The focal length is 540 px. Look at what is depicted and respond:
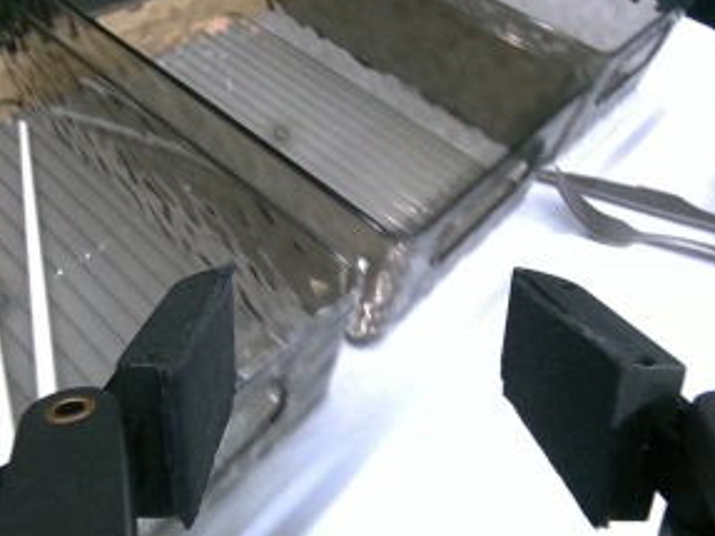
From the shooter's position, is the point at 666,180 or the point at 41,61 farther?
the point at 666,180

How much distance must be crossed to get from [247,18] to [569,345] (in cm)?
38.4

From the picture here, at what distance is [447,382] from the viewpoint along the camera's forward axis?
0.790 ft

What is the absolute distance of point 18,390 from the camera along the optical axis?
0.668ft

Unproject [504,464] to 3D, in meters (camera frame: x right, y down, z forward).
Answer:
(0.059, 0.080, 0.223)

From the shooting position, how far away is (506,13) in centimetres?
29.8

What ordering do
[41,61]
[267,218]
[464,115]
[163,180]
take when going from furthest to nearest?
1. [464,115]
2. [41,61]
3. [163,180]
4. [267,218]

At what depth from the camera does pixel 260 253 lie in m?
0.21

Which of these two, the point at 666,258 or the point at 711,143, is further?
the point at 711,143

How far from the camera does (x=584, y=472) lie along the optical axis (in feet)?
0.26

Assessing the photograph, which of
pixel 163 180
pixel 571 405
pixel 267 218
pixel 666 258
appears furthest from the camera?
pixel 666 258

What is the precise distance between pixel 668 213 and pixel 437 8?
0.18m

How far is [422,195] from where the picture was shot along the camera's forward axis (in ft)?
1.01

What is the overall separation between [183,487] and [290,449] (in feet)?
0.48

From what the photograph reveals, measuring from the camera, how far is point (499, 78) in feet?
1.04

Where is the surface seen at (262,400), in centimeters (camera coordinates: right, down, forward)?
(-2.9, 4.0, 16.3)

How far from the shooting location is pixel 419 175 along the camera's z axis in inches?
12.50

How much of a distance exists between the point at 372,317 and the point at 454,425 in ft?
0.19

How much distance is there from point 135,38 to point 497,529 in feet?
1.12

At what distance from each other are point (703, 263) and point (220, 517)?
0.941 feet

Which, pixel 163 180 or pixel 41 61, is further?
pixel 41 61

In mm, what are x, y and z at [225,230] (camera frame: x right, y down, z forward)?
(-55, -15, 221)

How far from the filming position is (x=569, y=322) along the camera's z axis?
0.08m
